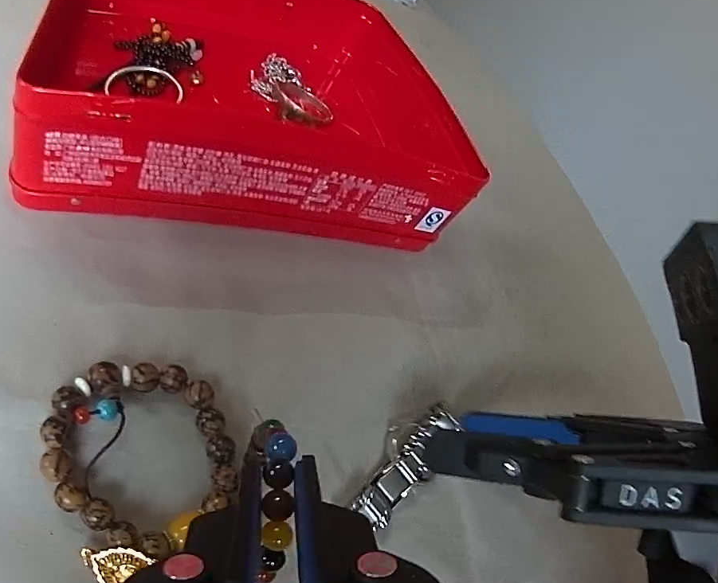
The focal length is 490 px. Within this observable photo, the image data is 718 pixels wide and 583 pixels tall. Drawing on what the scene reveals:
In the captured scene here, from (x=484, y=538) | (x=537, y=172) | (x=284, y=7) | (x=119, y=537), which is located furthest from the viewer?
(x=537, y=172)

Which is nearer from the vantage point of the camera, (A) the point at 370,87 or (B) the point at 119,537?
(B) the point at 119,537

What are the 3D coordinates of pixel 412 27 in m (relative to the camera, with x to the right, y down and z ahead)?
(0.094, -0.399, 0.662)

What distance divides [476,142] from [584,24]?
1.006 meters

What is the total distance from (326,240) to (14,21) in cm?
28.5

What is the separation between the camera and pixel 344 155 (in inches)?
8.87

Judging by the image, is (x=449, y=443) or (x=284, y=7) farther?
(x=284, y=7)

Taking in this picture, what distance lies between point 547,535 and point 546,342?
0.147m

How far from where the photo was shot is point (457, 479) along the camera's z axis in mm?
228

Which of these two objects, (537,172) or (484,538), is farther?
(537,172)

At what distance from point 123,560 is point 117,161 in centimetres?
15.8

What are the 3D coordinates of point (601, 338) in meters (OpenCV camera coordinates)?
(0.224, 0.036, 0.408)

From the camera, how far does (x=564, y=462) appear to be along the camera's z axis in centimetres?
14.6

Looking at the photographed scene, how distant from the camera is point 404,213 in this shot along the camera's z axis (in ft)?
0.902

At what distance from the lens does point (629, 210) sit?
1.054 metres

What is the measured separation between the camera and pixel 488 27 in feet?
4.639

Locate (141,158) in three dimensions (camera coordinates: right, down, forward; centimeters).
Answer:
(-9.0, -5.9, 18.9)

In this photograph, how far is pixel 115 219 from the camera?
0.208 meters

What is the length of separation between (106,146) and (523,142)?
1.757ft

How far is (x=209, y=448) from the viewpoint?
6.61 inches

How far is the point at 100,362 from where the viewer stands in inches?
6.23

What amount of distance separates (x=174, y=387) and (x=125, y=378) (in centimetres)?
1.9

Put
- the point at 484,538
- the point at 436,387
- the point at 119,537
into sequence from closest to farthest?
the point at 119,537
the point at 484,538
the point at 436,387
